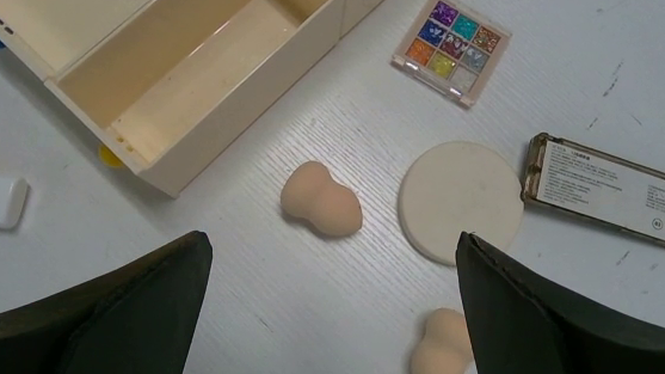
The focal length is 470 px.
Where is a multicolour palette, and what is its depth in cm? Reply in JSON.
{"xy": [451, 50], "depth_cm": 35.7}
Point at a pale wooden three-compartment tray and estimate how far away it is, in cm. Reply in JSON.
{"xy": [167, 17], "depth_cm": 28.9}
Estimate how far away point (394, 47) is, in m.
0.36
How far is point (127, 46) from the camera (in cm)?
27.9
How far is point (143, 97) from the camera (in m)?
0.33
